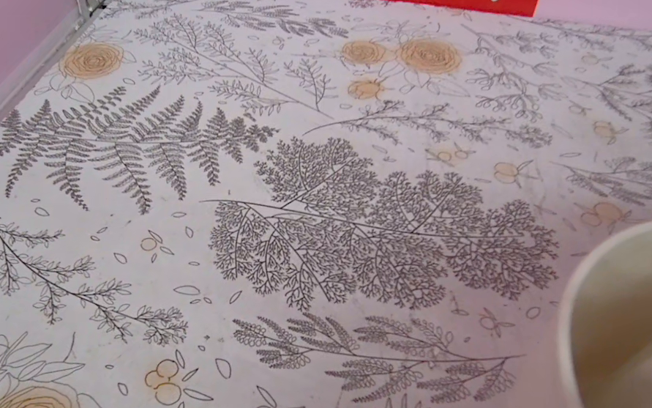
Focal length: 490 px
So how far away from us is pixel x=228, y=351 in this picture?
Close to 17.9 cm.
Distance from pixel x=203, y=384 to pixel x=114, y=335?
roughly 4.2 cm
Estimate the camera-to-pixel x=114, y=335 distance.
About 17.9 cm.
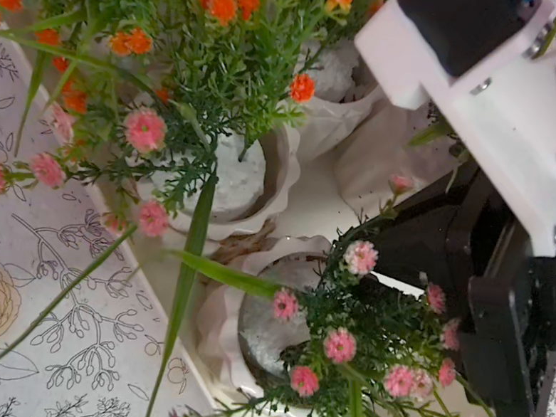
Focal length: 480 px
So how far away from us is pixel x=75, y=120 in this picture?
Close to 18.3 cm.
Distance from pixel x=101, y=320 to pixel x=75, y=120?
roughly 12.9 cm
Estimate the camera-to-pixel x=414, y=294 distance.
About 18.6 cm.
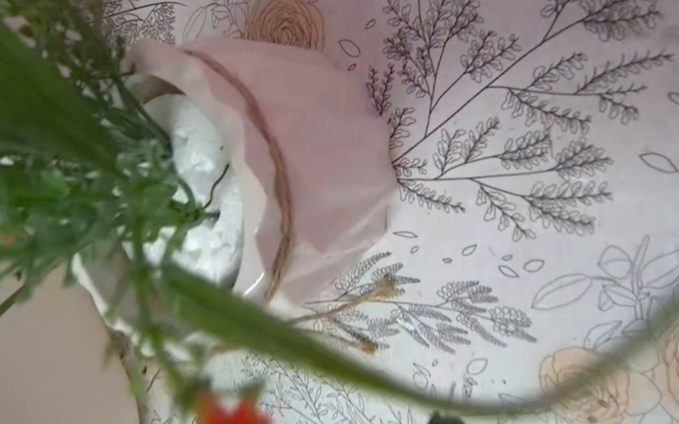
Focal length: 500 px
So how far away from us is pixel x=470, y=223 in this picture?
Close to 18.0 cm.
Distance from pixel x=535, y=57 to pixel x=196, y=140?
roughly 10.9 cm
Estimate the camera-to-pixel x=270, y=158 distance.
About 13.2 cm.
